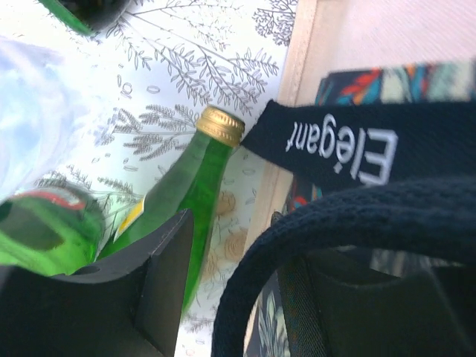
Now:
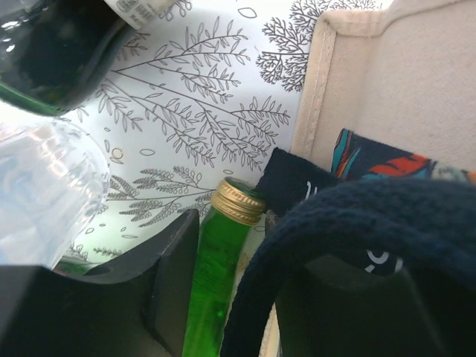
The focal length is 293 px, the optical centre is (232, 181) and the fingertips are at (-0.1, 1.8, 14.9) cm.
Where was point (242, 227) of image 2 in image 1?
[224, 147]
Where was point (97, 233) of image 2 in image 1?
[102, 163]
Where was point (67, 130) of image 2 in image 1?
[85, 63]
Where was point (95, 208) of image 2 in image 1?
[102, 139]
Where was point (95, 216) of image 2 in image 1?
[102, 146]
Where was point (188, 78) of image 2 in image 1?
[193, 26]
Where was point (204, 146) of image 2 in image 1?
[202, 88]
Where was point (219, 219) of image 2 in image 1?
[203, 140]
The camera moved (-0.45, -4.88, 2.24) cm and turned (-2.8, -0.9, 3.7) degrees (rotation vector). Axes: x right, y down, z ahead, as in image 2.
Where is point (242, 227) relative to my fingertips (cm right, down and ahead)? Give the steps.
In image 1: (224, 147)
Lens distortion: small
Corrected for the turn = (224, 147) rotated by (2.8, 0.9, -3.7) degrees = (226, 133)
Parallax in y = 133 − 227 = -94 px
Pixels from centre = 133 − 181 = -48 px
Depth = (focal length × move down − pixels from centre × move ahead) ÷ parallax = (293 × (-4.88) − (-48) × 2.24) ÷ (-94) = (-1429.84 − (-107.52)) ÷ (-94) = -1322.32 ÷ (-94) = 14.1 cm
Right of the camera = (x − centre x) × depth ÷ focal length = (242 − 232) × 14.1 ÷ 293 = 0.5 cm
Down from the camera = (y − centre y) × depth ÷ focal length = (227 − 181) × 14.1 ÷ 293 = 2.2 cm
From the fingertips = (right, down, depth) − fingertips = (0.5, 2.2, 14.1) − (-0.1, 1.8, 14.9) = (0.6, 0.4, -0.8) cm
If I closed now, would that point be between the fingertips? yes
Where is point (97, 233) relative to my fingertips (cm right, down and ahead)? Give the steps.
In image 1: (102, 163)
Lens distortion: small
Corrected for the turn = (102, 163) rotated by (2.8, 0.9, -3.7) degrees = (106, 157)
Parallax in y = 157 − 233 = -76 px
Pixels from centre = 157 − 181 = -24 px
Depth = (focal length × move down − pixels from centre × move ahead) ÷ parallax = (293 × (-4.88) − (-24) × 2.24) ÷ (-76) = (-1429.84 − (-53.76)) ÷ (-76) = -1376.08 ÷ (-76) = 18.1 cm
Right of the camera = (x − centre x) × depth ÷ focal length = (97 − 232) × 18.1 ÷ 293 = -8.3 cm
Down from the camera = (y − centre y) × depth ÷ focal length = (233 − 181) × 18.1 ÷ 293 = 3.2 cm
From the fingertips = (right, down, depth) − fingertips = (-8.3, 3.2, 18.1) − (-0.1, 1.8, 14.9) = (-8.2, 1.4, 3.2) cm
If I closed now, would that point be between the fingertips? no
